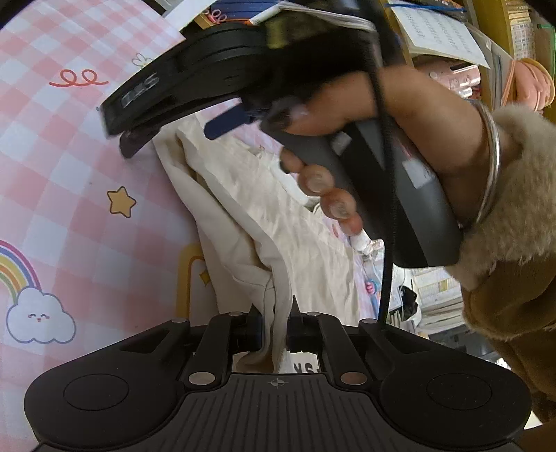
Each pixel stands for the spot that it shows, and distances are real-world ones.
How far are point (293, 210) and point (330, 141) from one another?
31.0 cm

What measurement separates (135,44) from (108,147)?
0.565 ft

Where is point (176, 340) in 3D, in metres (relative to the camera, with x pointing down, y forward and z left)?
(0.033, 0.077, 0.034)

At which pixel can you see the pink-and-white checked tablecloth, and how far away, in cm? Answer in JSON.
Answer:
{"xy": [70, 167], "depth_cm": 13.1}

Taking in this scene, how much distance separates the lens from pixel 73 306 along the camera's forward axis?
0.369ft

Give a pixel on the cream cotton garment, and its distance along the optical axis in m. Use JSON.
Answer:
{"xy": [278, 223], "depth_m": 0.372}

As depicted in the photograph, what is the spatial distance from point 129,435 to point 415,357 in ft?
0.253

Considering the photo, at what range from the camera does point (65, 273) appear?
0.115m

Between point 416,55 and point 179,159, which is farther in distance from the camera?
point 416,55

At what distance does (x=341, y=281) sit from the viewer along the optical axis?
54.7 centimetres

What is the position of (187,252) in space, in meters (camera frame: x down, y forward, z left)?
(0.011, 0.213, 0.077)

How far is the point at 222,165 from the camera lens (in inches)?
10.44

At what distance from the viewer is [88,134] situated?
0.487 ft

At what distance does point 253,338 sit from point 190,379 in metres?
0.041

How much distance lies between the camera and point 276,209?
380 millimetres

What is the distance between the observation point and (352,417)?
46 millimetres

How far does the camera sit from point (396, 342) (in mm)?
79

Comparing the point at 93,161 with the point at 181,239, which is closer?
the point at 93,161

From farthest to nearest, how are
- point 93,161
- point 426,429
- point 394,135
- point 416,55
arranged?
point 416,55 > point 93,161 > point 394,135 > point 426,429
